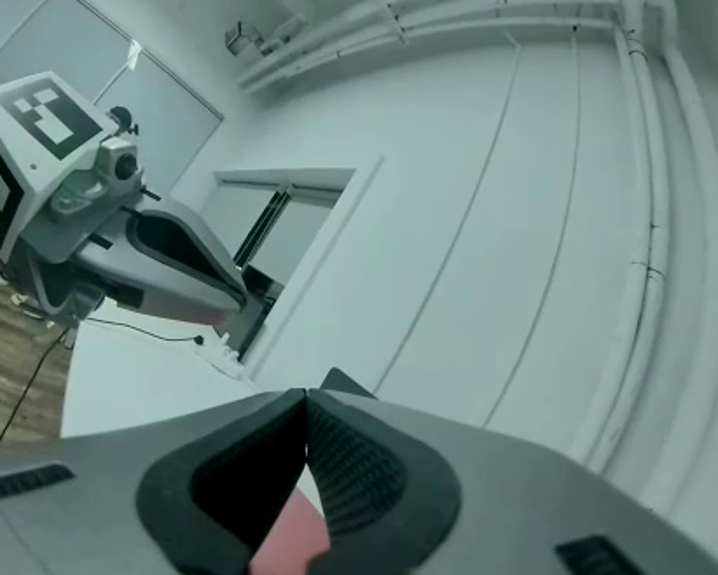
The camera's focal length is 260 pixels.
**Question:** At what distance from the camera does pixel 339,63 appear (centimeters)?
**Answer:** Approx. 181 centimeters

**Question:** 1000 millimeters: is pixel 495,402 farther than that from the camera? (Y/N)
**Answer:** N

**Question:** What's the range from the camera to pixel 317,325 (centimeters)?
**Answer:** Approx. 96 centimeters

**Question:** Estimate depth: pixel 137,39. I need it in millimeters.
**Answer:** Approx. 1247 millimeters

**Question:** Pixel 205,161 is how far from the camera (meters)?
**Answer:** Approx. 2.13 meters

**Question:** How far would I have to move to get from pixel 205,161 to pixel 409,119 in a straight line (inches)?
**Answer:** Approx. 82 inches

